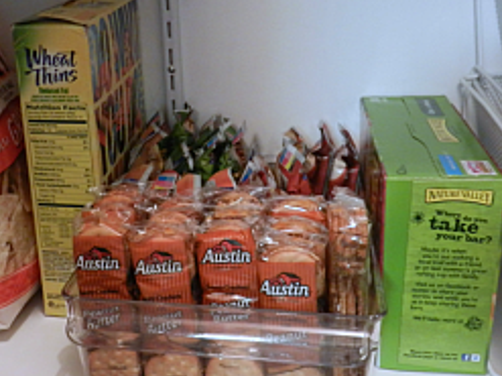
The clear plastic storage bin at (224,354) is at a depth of 624 mm.
